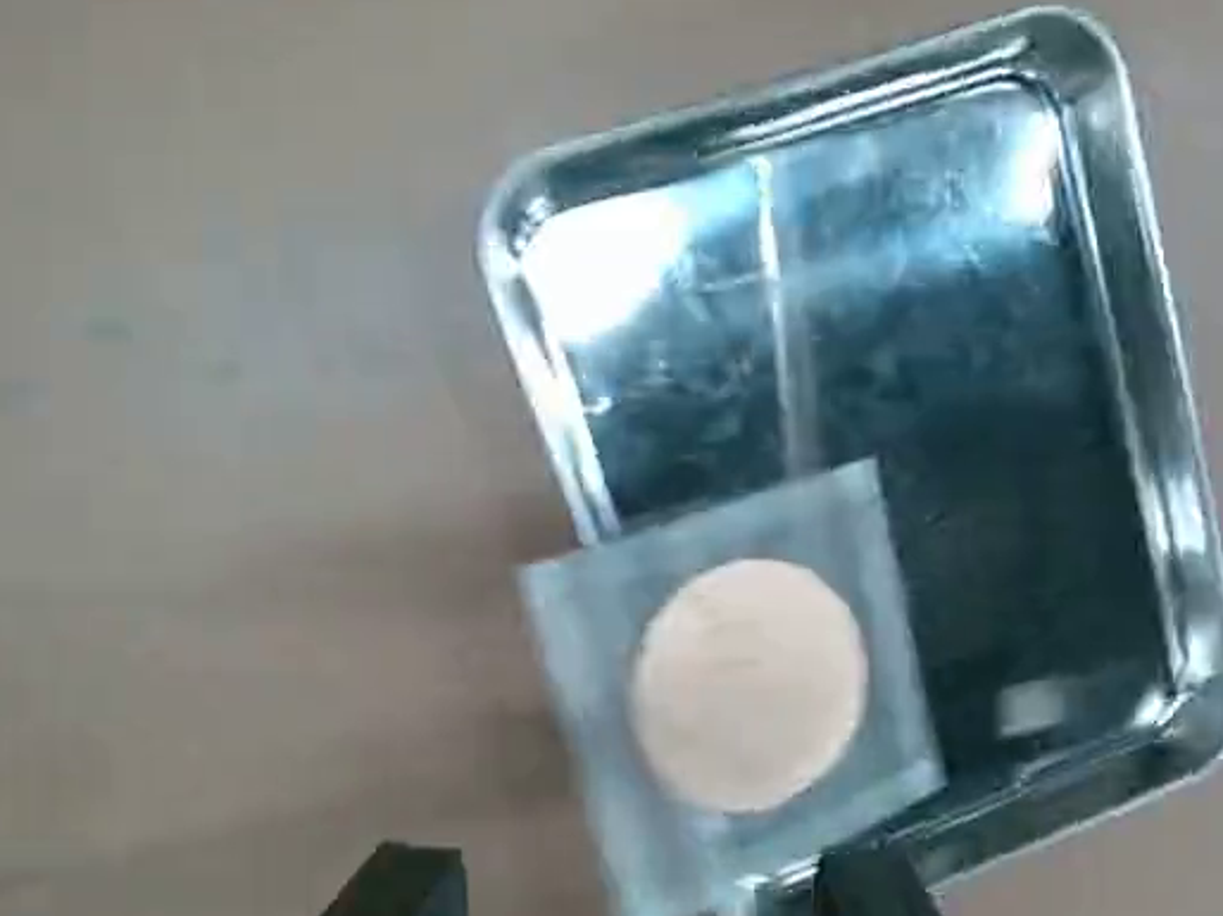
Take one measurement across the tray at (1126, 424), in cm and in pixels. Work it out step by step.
True span ≈ 27.2 cm
Edge pixels: (779, 84), (1003, 852)
Span in the image = √((1003 - 779)² + (852 - 84)²) = 800 px
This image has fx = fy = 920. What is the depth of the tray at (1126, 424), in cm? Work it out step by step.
Distance from the camera = focal length × true span / span in the image = 920 × 27.2 / 800 = 31.3 cm
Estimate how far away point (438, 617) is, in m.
0.293
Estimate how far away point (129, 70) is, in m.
0.252
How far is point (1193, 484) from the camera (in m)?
0.318
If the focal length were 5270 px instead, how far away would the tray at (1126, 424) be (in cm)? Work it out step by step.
Distance from the camera = focal length × true span / span in the image = 5270 × 27.2 / 800 = 179.2 cm
